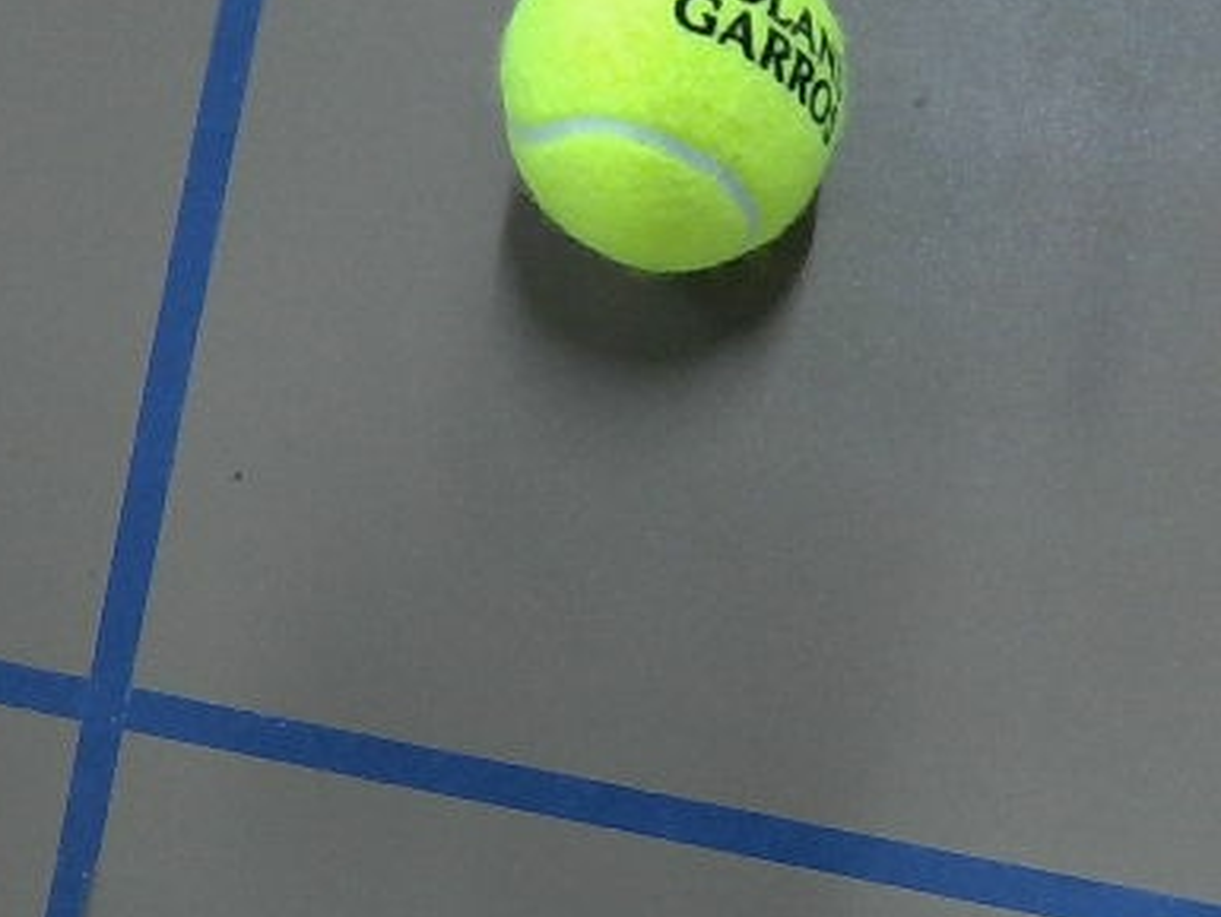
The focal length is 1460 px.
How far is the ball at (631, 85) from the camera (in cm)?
28.1
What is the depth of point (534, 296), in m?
0.332
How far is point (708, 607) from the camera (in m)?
0.329
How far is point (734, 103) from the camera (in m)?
0.267
